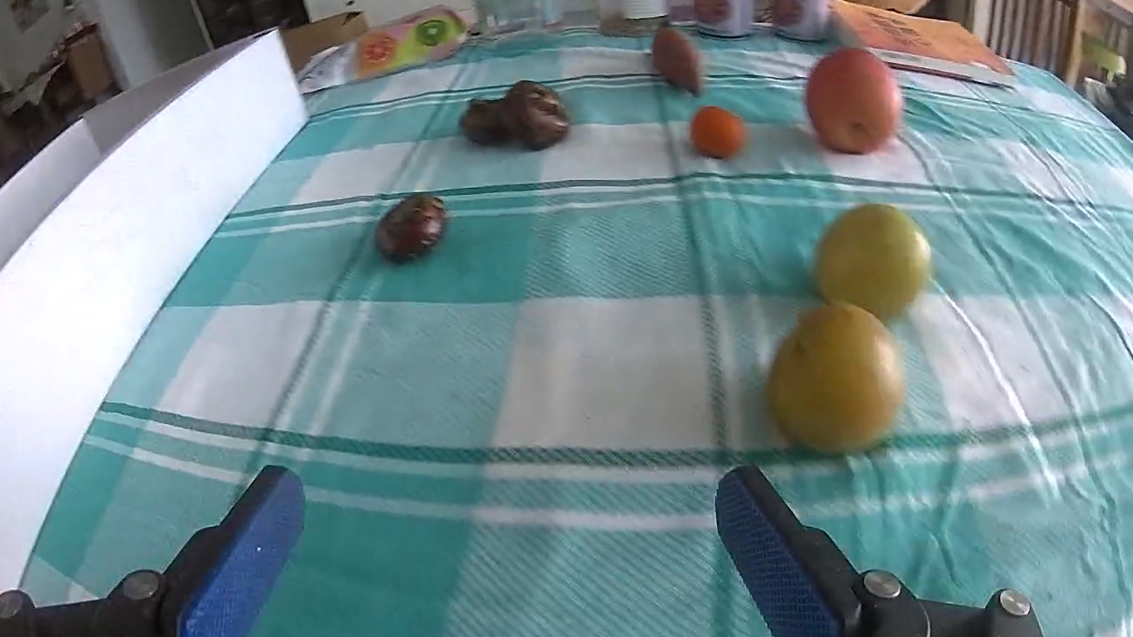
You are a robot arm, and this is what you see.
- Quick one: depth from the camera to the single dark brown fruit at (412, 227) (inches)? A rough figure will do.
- approximately 10in
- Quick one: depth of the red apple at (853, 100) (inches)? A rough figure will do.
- approximately 10in
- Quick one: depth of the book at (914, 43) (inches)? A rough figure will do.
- approximately 15in
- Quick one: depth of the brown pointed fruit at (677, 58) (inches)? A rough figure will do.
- approximately 14in
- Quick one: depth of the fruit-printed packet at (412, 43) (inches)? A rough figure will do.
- approximately 20in
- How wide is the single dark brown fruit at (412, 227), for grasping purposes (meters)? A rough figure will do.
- approximately 0.04m
